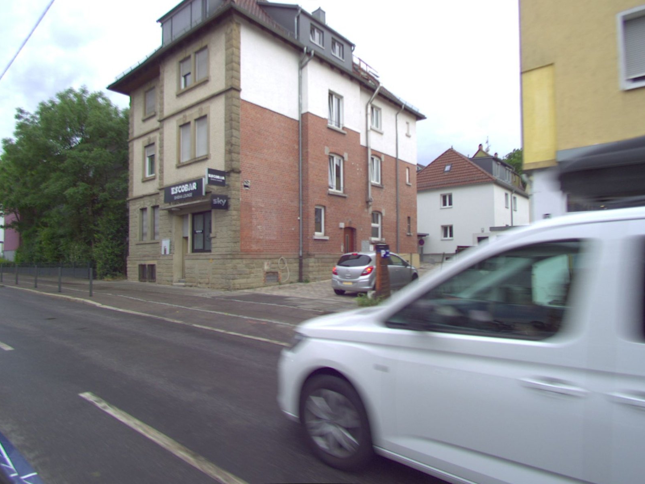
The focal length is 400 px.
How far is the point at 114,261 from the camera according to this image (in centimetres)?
2336

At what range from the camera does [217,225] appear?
16119 mm

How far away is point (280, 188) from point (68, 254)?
19.2 meters

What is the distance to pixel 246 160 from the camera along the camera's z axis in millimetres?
16228

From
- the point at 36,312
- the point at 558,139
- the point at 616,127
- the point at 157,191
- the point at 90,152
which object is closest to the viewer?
the point at 616,127

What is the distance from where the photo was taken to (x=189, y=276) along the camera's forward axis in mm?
17255

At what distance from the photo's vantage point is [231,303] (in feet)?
39.6

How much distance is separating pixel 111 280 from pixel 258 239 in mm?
11860

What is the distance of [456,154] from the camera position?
37604mm

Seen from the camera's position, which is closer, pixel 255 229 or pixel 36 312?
pixel 36 312

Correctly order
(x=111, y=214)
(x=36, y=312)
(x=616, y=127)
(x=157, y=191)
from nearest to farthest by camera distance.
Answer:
1. (x=616, y=127)
2. (x=36, y=312)
3. (x=157, y=191)
4. (x=111, y=214)

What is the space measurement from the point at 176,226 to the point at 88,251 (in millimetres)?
10589

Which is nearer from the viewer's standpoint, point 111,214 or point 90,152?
point 90,152

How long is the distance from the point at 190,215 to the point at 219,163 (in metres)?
2.95

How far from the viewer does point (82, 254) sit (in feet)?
83.3

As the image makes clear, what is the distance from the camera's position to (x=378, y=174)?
2425 cm

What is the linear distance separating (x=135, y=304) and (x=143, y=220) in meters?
11.0

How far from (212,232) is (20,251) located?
95.6ft

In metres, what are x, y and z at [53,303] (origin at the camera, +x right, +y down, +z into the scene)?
(-8.53, 1.89, 12.61)

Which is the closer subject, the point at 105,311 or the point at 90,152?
the point at 105,311

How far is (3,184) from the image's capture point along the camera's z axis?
31.2 metres

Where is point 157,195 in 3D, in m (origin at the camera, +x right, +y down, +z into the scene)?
(-8.39, -2.33, 20.31)

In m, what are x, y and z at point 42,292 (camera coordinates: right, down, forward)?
(-10.83, 1.90, 15.33)
